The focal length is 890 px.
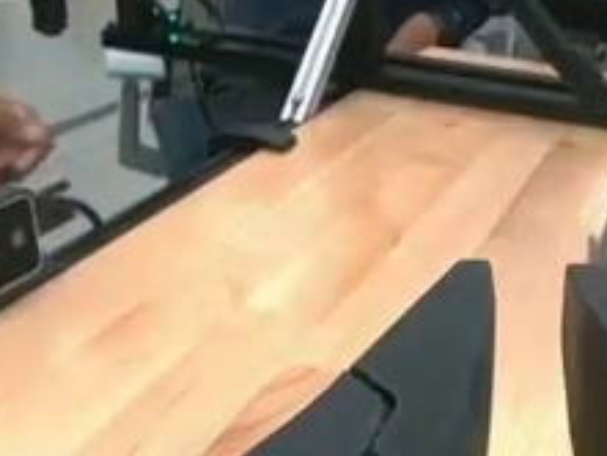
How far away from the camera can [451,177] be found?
0.624 m

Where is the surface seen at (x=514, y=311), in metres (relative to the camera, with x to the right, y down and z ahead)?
(0.111, 0.044, 0.460)

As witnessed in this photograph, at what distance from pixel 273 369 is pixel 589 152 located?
35.9 cm

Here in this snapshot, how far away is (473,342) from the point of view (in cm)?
8.1

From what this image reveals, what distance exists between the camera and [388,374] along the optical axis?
0.075 m

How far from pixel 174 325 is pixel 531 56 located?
0.553 meters

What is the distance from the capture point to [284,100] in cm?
82.7

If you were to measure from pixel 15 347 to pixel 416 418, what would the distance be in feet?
1.312

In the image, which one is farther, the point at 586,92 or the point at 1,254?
the point at 586,92

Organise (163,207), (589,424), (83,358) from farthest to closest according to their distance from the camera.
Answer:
(163,207) → (83,358) → (589,424)

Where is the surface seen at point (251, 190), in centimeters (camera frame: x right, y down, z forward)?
(-3.1, -2.5, 59.8)

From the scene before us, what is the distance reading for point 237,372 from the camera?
1.373 ft

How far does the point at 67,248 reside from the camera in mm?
519

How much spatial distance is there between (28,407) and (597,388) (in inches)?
13.67

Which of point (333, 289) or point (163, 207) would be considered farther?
point (163, 207)

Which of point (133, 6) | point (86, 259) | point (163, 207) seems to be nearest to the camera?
point (86, 259)

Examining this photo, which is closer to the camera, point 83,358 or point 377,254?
point 83,358

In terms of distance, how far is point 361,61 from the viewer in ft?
2.612

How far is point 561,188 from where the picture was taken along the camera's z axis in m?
0.605

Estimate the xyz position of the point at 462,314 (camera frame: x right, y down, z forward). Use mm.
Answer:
(16, 8, 87)

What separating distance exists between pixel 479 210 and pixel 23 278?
27.1 cm

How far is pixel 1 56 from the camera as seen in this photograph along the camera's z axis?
11.447ft

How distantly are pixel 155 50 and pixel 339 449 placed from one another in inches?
34.01
